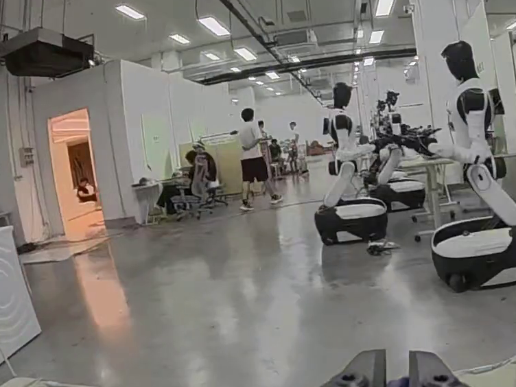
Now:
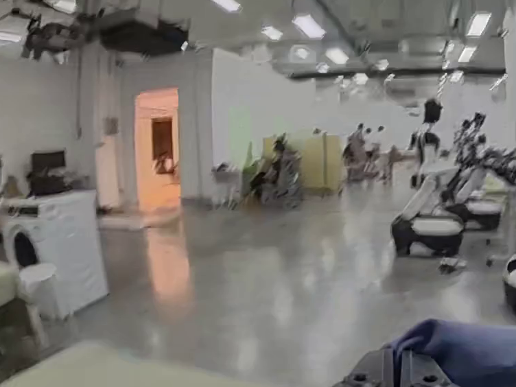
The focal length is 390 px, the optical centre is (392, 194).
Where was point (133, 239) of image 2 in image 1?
[62, 270]
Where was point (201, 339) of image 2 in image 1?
[138, 359]
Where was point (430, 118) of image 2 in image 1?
[340, 102]
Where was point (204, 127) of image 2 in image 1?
[120, 145]
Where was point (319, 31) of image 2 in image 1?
[226, 31]
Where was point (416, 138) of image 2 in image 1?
[328, 124]
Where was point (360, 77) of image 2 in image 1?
[272, 73]
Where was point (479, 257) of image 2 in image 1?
[407, 235]
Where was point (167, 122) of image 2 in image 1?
[82, 144]
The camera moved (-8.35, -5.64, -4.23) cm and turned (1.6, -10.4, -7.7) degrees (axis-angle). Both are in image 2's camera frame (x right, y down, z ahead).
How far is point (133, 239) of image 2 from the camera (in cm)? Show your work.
In image 1: (62, 270)
Lens distortion: too large to triangulate
Estimated depth ≈ 448.5 cm
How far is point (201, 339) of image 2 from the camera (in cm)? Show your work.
In image 1: (138, 359)
Lens distortion: too large to triangulate
Estimated depth ≈ 209.5 cm
